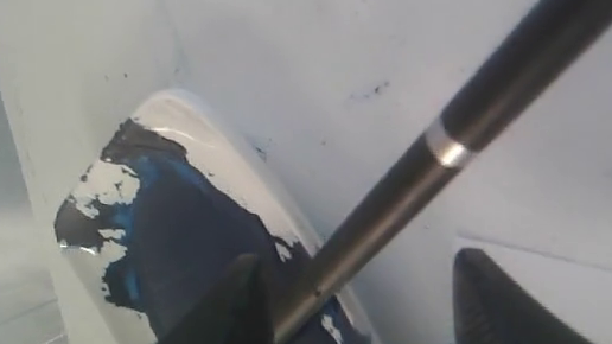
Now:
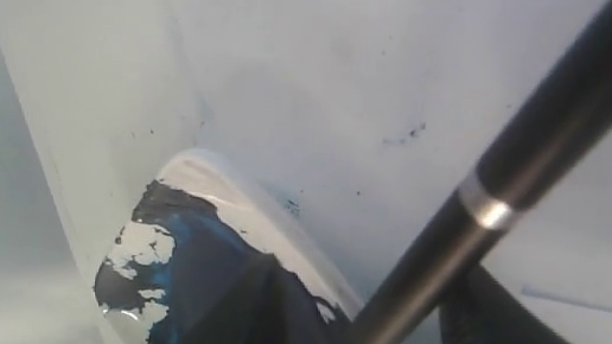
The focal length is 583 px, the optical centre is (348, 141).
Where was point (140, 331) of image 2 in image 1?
[97, 269]
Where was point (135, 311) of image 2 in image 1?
[94, 249]
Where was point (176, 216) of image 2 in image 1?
[144, 158]
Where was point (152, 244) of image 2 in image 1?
[117, 185]
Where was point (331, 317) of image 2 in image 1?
[287, 256]
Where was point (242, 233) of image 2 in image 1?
[209, 176]
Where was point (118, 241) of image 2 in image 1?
[83, 179]
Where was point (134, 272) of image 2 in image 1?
[96, 211]
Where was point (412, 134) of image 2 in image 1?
[376, 91]
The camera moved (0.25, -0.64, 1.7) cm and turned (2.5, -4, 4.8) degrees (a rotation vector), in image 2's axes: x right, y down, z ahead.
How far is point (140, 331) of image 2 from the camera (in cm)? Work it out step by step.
In image 1: (97, 269)
Lens distortion: small
With the camera's turn undone = (97, 269) rotated by (-2.5, 4, -4.8) degrees = (154, 311)
Parallax in y = 311 - 331 = -20 px
Pixels from centre = 311 - 141 = 170 px
Depth = (focal length · move down - pixels from centre · move ahead) / parallax = (583 · (-0.64) - 170 · 1.7) / (-20) = (-373.12 - 289) / (-20) = -662.12 / (-20) = 33.1 cm
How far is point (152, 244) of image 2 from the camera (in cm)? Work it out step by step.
In image 1: (117, 185)
Lens distortion: small
With the camera's turn undone = (117, 185) rotated by (-2.5, 4, -4.8) degrees = (167, 226)
Parallax in y = 226 - 244 = -18 px
Pixels from centre = 226 - 141 = 85 px
Depth = (focal length · move down - pixels from centre · move ahead) / parallax = (583 · (-0.64) - 85 · 1.7) / (-18) = (-373.12 - 144.5) / (-18) = -517.62 / (-18) = 28.8 cm
